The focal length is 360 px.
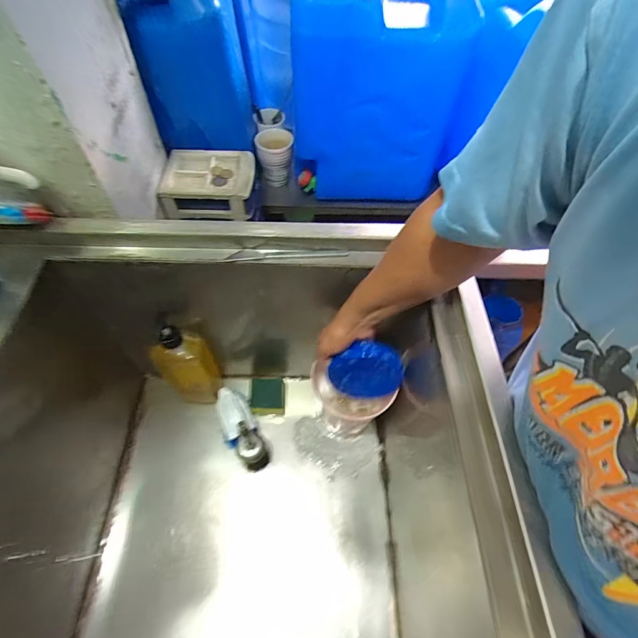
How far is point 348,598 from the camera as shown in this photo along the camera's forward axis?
62.5cm

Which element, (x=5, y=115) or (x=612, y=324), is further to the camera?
(x=5, y=115)

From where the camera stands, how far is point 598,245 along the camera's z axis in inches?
7.23

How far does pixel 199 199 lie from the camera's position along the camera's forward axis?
682mm

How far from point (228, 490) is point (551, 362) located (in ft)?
2.15

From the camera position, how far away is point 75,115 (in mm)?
463

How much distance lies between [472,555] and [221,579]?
17.78 inches

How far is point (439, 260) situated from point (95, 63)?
502 mm

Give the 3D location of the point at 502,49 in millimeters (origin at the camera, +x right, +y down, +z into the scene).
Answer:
(327, -482, 648)

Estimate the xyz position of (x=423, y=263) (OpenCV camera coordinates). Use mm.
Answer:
(114, -60, 394)

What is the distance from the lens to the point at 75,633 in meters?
0.59

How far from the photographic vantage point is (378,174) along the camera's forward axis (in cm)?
81.2

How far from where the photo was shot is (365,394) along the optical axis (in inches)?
24.87

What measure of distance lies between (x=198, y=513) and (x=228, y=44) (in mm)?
894

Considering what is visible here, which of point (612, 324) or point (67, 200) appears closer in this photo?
point (612, 324)

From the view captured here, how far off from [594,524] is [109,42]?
2.444 ft

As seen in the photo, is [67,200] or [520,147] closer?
[520,147]

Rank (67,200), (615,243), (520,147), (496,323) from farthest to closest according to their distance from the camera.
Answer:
(496,323), (67,200), (520,147), (615,243)

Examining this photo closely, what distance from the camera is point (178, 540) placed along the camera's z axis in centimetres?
66.0

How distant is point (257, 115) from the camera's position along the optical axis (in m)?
0.90

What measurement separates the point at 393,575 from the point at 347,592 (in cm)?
8.6

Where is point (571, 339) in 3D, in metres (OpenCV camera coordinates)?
(0.152, 0.013, 0.219)

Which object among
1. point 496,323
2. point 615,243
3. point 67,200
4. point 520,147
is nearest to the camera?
point 615,243
